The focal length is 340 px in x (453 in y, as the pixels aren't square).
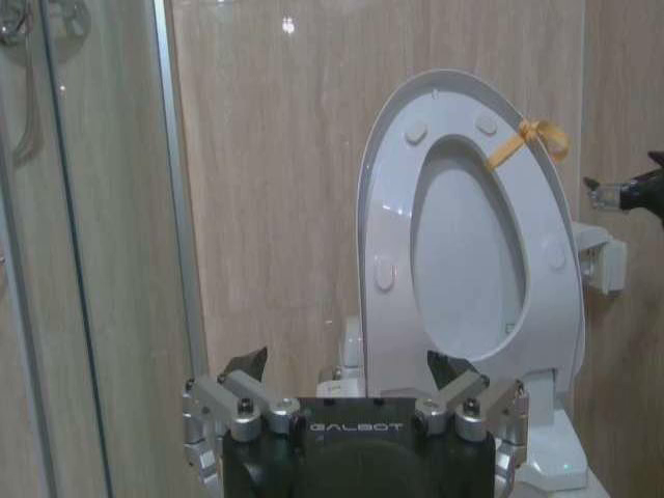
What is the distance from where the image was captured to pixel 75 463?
854mm

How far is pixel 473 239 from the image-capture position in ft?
2.07

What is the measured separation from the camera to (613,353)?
0.84 meters

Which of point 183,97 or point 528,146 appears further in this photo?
point 183,97

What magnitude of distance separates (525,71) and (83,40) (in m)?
1.11

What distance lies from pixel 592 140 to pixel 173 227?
42.79 inches

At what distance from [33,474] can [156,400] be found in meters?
0.41

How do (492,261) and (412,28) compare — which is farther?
(412,28)

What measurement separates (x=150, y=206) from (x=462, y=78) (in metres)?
0.73

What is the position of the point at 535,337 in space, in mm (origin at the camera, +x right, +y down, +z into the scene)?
(342, 104, 569)

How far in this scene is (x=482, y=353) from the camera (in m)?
0.61

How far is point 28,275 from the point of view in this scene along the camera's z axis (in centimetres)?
86.7

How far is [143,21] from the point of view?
0.78 m

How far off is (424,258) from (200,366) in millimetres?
636

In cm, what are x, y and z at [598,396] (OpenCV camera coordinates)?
(70.5, 28.3, 89.0)

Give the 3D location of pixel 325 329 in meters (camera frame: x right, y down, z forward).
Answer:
(-0.031, 0.150, 0.917)

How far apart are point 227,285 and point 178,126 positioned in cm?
32.8

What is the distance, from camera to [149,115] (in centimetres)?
79.0

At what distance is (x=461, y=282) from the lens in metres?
0.63

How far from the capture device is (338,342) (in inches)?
36.34
